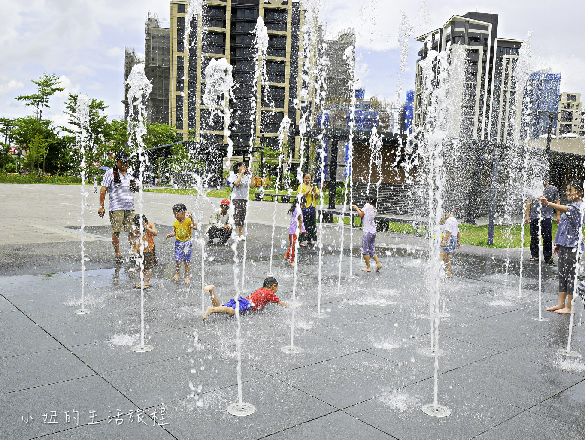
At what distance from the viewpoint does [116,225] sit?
7461 millimetres

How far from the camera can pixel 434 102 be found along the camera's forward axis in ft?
100

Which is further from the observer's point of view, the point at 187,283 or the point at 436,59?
the point at 436,59

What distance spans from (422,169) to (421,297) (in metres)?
18.3

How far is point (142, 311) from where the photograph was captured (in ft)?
14.8

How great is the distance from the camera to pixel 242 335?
446 cm

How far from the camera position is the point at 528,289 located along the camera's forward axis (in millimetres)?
6941

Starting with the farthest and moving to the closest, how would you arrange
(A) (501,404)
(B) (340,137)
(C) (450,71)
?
(C) (450,71) → (B) (340,137) → (A) (501,404)

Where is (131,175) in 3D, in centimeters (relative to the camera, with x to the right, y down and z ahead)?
(-271, -75, 777)

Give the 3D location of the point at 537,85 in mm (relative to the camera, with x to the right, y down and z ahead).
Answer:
(26947, -14821, 51031)

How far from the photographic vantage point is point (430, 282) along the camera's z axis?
703cm

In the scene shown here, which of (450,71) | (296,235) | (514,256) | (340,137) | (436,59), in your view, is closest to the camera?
(296,235)

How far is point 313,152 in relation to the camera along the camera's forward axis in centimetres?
3312

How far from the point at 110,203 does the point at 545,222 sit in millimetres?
8275

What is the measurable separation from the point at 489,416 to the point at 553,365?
1.31 m

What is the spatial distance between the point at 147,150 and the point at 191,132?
19760 mm

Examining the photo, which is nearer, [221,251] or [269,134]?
[221,251]

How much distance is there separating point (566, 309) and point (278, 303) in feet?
11.6

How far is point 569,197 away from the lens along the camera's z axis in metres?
5.77

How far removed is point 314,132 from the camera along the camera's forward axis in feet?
61.4

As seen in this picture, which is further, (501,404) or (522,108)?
(522,108)

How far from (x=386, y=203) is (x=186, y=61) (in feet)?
172

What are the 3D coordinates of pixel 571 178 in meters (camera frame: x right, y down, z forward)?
(14.66, -2.20, 24.31)
